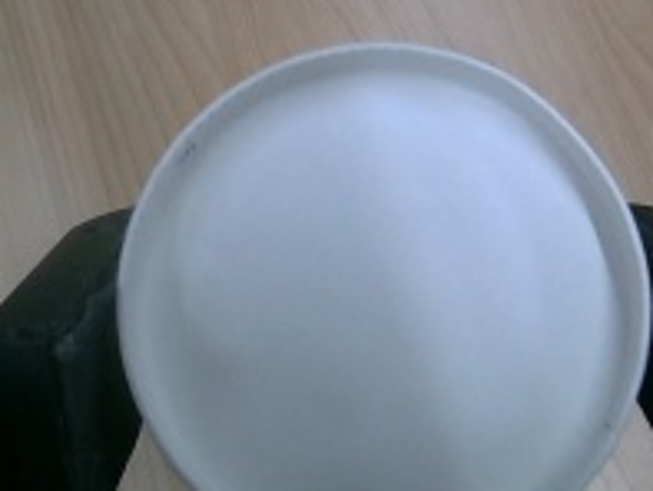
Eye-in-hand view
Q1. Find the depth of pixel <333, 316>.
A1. 0.08 m from the camera.

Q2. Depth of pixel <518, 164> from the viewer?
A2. Around 0.08 m.

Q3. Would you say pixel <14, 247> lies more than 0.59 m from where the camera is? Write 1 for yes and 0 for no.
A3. 0

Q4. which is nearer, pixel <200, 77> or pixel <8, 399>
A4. It looks like pixel <8, 399> is nearer.

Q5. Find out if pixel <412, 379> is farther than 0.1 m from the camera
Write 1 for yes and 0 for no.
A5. 0

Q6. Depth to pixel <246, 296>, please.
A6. About 0.08 m from the camera.

